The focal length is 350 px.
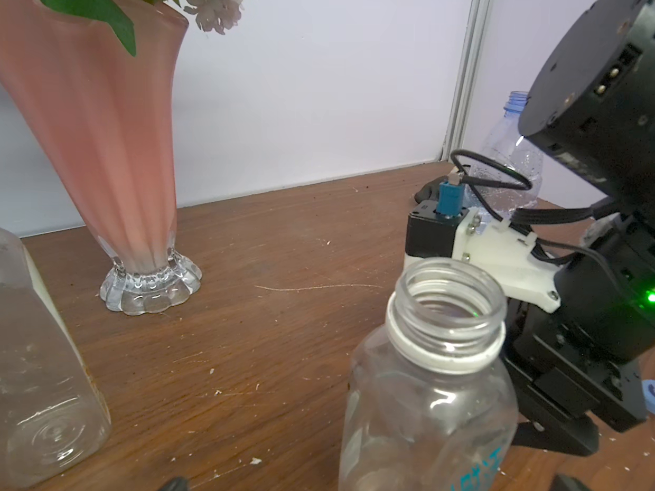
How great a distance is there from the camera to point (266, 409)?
261 millimetres

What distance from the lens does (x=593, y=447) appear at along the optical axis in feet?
0.52

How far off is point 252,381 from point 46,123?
222 millimetres

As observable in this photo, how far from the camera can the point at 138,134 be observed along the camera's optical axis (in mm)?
295

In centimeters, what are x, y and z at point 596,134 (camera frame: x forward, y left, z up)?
(11.5, -9.1, 3.5)

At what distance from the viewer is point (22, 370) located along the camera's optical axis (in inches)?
7.95

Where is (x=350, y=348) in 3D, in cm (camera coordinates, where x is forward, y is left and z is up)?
(31.4, -2.2, -8.9)

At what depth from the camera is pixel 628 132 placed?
0.363 feet

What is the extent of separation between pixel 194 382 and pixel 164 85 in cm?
21.4

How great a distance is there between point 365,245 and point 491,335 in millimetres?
365

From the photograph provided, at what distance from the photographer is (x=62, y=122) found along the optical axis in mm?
273

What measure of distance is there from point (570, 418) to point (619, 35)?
0.499 ft

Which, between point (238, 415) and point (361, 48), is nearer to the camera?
point (238, 415)

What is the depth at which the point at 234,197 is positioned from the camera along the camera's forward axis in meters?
0.60

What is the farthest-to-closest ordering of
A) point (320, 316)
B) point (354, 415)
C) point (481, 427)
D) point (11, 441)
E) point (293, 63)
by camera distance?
point (293, 63)
point (320, 316)
point (11, 441)
point (354, 415)
point (481, 427)

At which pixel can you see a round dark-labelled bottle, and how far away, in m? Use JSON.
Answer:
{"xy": [427, 405], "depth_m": 0.115}

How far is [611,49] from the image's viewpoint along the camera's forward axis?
10.7 centimetres

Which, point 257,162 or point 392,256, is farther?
point 257,162
